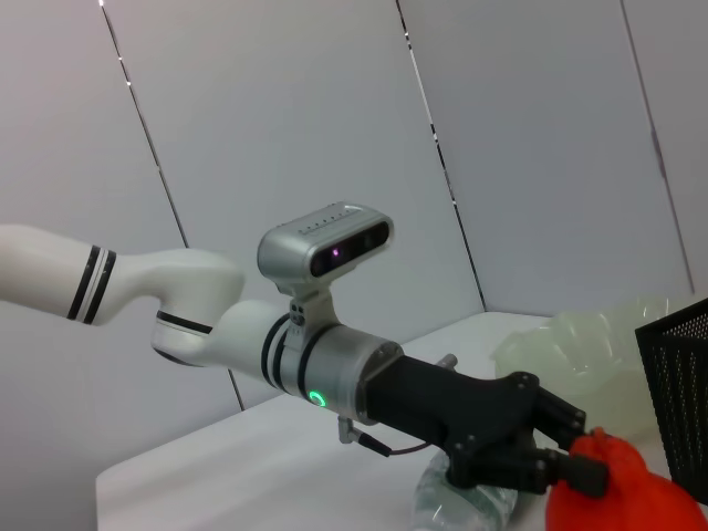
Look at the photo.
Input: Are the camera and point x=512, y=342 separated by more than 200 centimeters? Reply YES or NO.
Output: NO
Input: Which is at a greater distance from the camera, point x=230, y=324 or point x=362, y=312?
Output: point x=362, y=312
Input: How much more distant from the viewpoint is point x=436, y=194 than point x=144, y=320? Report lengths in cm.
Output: Just about 14.6 centimeters.
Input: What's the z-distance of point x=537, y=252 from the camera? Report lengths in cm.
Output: Looks like 88.9 centimeters.
